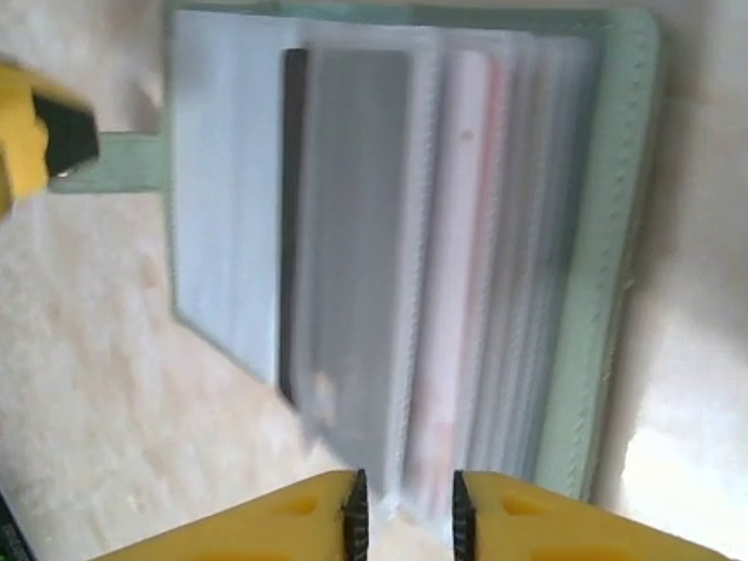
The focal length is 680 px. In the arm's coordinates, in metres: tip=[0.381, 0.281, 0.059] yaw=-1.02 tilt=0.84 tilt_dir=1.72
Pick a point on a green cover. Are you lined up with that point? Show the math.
Green cover: pixel (627, 40)
Where the gripper would land if lowered straight down: (584, 414)
Gap right in the picture ~ 0.006 m
Gap up in the picture ~ 0.064 m
Picture right, in the arm's axes = (cos(yaw), sin(yaw)) = (cos(-1.02), sin(-1.02)) = (0.523, -0.852)
Picture up, in the arm's axes = (-sin(yaw), cos(yaw)) = (0.852, 0.523)
Move = gap right * picture right + gap up * picture up = 0.006 * (0.523, -0.852) + 0.064 * (0.852, 0.523) = (0.058, 0.028) m
New position = tip + move = (0.381, 0.281) + (0.058, 0.028) = (0.439, 0.309) m
Distance to move = sqrt(0.058**2 + 0.028**2) = 0.064 m
Lined up (within 0.02 m)? 0.064 >= 0.02, so no
